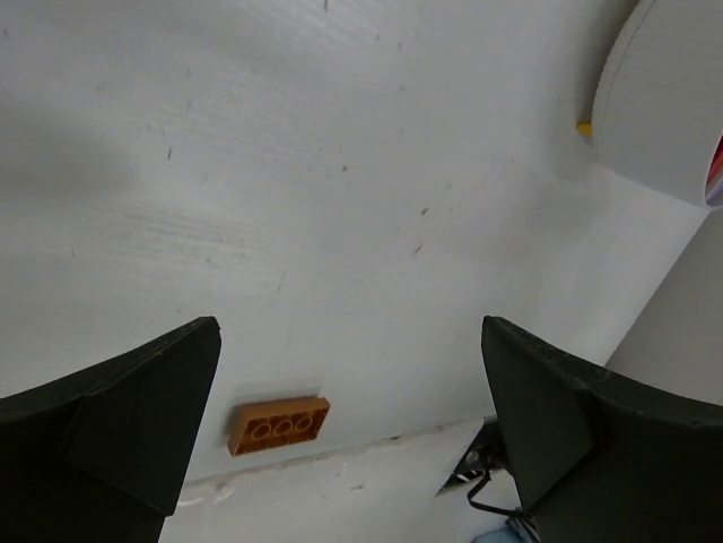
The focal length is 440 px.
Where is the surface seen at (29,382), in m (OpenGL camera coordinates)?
(-0.144, -0.045, -0.187)

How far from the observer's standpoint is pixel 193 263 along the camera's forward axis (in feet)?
0.669

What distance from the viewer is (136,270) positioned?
0.190 meters

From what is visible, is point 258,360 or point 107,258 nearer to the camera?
point 107,258

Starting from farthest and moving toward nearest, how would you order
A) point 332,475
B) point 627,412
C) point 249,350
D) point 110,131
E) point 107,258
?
point 332,475 → point 249,350 → point 107,258 → point 110,131 → point 627,412

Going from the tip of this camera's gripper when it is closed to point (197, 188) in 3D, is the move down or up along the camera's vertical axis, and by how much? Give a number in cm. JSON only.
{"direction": "up", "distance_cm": 5.4}

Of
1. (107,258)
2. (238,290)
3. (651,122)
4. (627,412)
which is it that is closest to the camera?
(627,412)

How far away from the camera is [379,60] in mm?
206

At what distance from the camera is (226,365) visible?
247 mm

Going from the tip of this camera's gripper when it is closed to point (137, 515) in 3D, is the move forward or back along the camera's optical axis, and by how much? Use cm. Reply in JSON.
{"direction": "back", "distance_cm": 5.1}

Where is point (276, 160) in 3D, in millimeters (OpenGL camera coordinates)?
(-41, 54, -202)

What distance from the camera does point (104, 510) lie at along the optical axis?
87 millimetres

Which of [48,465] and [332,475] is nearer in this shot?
[48,465]

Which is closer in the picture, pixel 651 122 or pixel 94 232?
pixel 94 232

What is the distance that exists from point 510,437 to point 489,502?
2.271 feet

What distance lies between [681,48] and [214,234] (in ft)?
0.915

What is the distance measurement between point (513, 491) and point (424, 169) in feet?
2.310

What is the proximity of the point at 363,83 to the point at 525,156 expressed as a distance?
152 millimetres

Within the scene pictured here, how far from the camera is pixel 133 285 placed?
19.3 cm

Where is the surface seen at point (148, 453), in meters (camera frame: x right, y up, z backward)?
(-0.051, -0.041, -0.104)

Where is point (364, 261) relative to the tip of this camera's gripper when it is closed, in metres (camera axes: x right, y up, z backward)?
(0.006, 0.026, -0.119)

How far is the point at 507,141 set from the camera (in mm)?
290

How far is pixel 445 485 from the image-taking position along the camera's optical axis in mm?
554

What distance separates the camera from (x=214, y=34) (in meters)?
0.162

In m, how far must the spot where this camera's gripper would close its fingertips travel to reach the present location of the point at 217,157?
0.095

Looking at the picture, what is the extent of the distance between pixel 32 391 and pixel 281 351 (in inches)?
7.13

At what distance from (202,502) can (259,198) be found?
0.216 m
